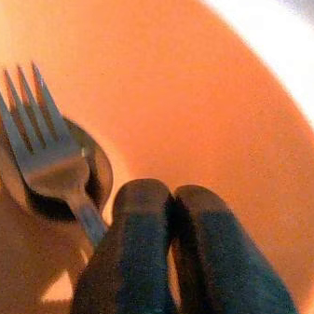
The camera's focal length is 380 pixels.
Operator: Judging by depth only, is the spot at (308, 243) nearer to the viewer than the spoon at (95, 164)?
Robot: Yes.
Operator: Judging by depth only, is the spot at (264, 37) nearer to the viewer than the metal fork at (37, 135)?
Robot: No.
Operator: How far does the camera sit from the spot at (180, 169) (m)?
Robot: 0.163 m.
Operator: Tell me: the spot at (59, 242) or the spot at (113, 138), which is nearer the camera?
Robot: The spot at (59, 242).
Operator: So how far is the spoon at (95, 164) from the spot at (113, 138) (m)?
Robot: 0.018 m.
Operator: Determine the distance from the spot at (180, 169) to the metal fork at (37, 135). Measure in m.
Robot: 0.061 m.
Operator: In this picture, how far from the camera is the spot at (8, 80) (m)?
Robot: 0.155 m.
